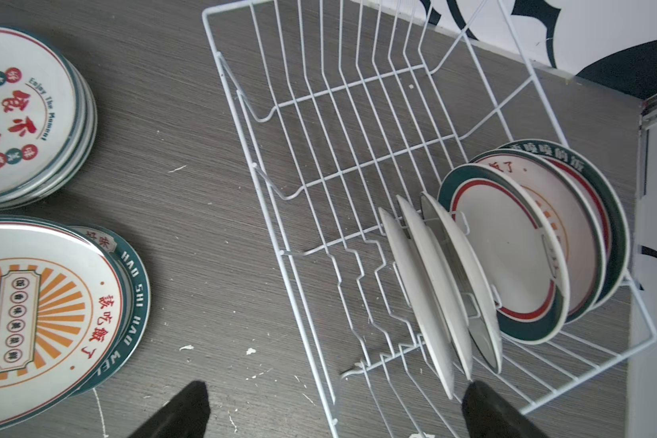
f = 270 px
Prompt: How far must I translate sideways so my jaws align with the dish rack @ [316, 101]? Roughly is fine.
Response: 4 cm left

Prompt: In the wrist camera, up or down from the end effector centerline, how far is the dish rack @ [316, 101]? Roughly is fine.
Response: 8 cm up

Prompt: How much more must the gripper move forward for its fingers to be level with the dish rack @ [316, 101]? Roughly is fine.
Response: ~37 cm

